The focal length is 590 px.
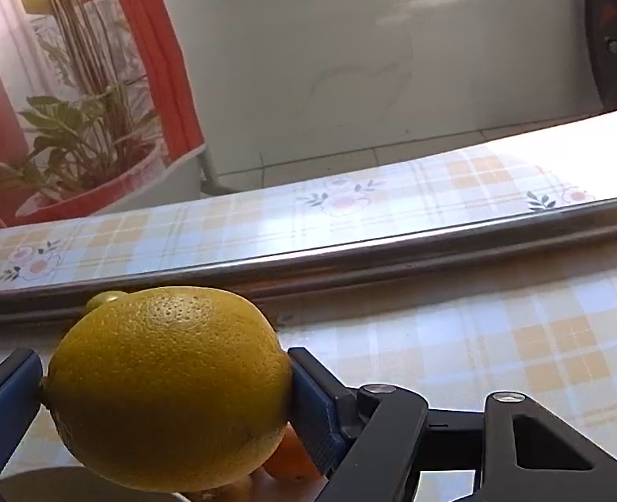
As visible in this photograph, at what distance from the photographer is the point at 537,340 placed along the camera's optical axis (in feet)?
1.071

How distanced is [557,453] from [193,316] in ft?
0.251

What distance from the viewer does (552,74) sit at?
143.9 cm

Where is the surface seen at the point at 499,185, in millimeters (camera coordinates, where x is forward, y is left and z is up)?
(462, -157, 50)

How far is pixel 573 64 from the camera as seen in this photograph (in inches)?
55.80

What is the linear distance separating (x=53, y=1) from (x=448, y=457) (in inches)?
43.42

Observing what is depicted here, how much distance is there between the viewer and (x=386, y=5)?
1343 mm

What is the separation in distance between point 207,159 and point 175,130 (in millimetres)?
142

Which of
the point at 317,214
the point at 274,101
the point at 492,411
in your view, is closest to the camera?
the point at 492,411

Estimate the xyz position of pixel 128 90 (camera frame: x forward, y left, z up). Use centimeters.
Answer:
(112.4, 35.5, 32.6)

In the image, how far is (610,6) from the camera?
110.4 centimetres

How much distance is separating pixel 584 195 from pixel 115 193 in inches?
37.96

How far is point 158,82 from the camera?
1.168 m

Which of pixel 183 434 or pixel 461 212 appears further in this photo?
pixel 461 212

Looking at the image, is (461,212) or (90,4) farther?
(90,4)

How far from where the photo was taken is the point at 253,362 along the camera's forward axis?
0.123 m

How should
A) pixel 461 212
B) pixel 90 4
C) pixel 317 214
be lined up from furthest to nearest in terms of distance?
pixel 90 4
pixel 317 214
pixel 461 212

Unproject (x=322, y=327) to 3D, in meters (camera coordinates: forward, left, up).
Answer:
(0.372, -0.010, -0.047)

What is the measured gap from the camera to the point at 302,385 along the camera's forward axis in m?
0.121

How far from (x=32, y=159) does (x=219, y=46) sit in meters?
0.570

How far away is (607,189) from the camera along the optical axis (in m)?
0.426

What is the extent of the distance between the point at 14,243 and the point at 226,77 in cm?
99.8

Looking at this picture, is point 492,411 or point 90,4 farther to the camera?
point 90,4
